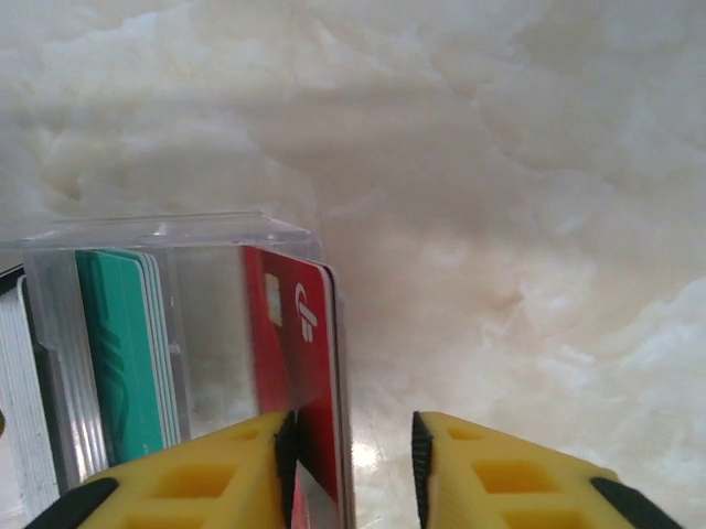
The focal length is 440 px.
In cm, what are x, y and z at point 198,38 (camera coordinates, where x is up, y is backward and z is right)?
(7.3, -13.5, -4.9)

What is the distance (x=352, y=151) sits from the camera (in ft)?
0.47

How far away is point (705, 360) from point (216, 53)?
0.20 m

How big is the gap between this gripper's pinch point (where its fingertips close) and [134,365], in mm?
56

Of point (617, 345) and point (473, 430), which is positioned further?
point (617, 345)

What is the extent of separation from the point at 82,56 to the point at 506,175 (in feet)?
0.47

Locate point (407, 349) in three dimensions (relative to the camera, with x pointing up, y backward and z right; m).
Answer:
(-0.029, -0.154, 0.019)

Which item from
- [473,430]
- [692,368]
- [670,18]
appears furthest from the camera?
[692,368]

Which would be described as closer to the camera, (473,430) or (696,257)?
(473,430)

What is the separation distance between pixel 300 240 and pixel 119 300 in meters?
0.06

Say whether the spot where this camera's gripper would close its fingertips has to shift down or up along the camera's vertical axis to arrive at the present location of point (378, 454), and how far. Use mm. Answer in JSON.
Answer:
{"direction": "down", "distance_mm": 34}

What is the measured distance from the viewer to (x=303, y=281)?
0.09 meters

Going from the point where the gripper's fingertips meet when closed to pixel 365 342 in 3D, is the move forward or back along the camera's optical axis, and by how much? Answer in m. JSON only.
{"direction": "forward", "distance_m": 0.060}

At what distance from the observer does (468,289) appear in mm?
150

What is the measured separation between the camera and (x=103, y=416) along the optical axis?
118 mm

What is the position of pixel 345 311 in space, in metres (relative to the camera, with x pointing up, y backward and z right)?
(-0.015, -0.150, -0.003)

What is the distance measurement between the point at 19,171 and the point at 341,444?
14.0cm

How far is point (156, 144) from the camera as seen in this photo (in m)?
0.14

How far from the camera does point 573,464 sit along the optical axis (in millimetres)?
67

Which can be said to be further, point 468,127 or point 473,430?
point 468,127

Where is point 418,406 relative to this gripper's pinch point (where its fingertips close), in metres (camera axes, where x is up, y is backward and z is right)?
(-0.015, -0.064, 0.023)

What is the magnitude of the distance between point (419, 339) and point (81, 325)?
0.339 ft

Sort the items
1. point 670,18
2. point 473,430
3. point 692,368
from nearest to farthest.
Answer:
point 473,430, point 670,18, point 692,368

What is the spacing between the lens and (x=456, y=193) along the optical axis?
144 mm

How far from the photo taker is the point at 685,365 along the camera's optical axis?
0.16 metres

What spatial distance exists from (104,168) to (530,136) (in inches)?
5.53

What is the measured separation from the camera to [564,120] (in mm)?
140
